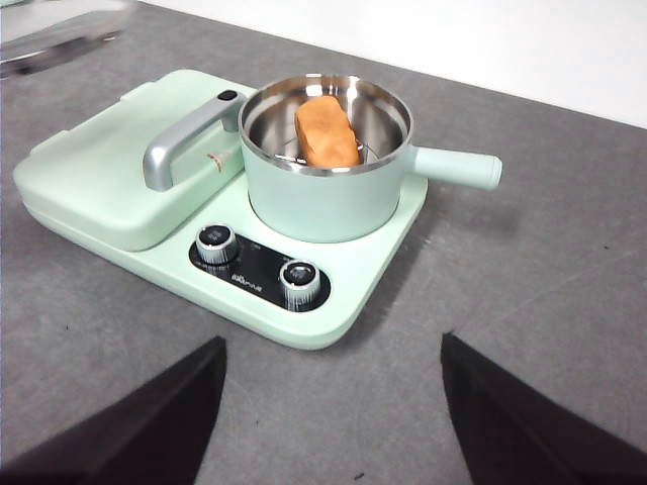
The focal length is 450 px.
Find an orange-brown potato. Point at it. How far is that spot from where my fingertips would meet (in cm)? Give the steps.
Where the fingertips would meet: pixel (335, 350), depth ≈ 12.3 cm
Orange-brown potato: pixel (326, 130), depth ≈ 40.3 cm
Ahead = object depth - fingertip depth = 40.3 - 12.3 = 28.0 cm
Right of the fingertips ≈ -0.6 cm
Down from the fingertips ≈ -12.7 cm
Total distance = √(ahead² + right² + down²) = √(28.0² + (-0.6)² + (-12.7)²) = 30.8 cm
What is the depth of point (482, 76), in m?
0.747
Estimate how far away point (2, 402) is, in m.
0.364
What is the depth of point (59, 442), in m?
0.075
